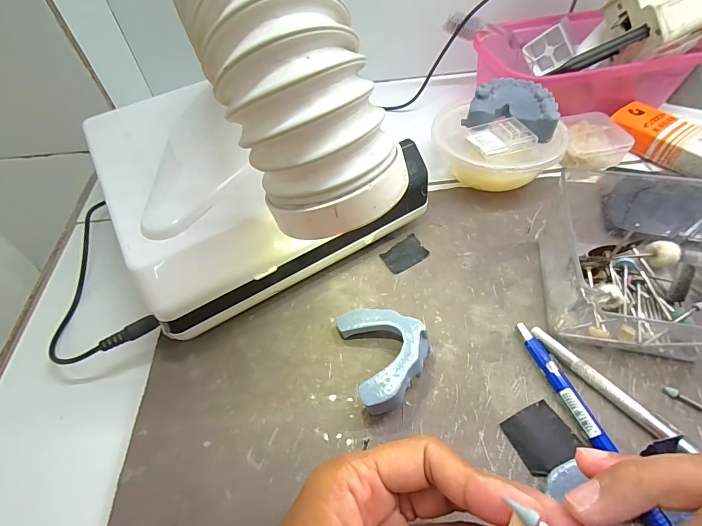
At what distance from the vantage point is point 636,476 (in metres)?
0.119

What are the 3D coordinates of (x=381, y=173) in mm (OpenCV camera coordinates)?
(12, -35, 145)

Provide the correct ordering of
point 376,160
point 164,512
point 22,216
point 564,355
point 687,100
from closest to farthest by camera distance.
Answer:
point 376,160 → point 164,512 → point 564,355 → point 687,100 → point 22,216

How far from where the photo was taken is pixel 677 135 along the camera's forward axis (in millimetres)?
311

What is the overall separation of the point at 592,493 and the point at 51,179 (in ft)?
2.134

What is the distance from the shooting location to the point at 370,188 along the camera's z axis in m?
0.141

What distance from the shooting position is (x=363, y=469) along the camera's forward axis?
14.9 centimetres

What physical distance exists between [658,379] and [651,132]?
22.4 centimetres

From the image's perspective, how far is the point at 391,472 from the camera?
14.8cm

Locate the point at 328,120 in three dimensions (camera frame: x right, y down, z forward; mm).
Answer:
(-8, -50, 130)

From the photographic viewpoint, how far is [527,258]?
0.889 ft

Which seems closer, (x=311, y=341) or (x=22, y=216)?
(x=311, y=341)

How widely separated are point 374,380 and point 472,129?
0.216 metres

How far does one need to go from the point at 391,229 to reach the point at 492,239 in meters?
0.081

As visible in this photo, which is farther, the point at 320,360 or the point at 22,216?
the point at 22,216

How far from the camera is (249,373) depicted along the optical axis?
0.753ft

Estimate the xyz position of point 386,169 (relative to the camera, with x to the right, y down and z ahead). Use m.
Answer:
(0.014, -0.037, 0.146)

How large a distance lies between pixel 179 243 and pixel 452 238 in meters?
0.190

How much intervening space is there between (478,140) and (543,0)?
234mm

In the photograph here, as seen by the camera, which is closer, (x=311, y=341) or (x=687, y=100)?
(x=311, y=341)

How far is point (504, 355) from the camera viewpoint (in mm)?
228

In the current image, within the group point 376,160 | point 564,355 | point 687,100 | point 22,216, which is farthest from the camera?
point 22,216

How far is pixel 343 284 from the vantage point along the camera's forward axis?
0.265 m
